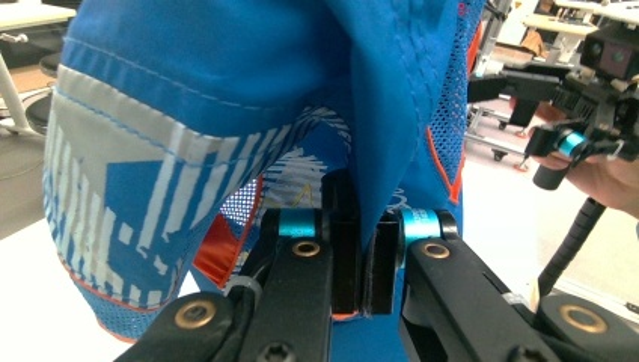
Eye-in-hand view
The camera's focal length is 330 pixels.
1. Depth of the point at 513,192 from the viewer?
~168 centimetres
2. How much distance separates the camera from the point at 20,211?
~126 centimetres
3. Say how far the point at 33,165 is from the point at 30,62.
~91 centimetres
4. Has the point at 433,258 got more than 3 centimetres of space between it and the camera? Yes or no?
yes
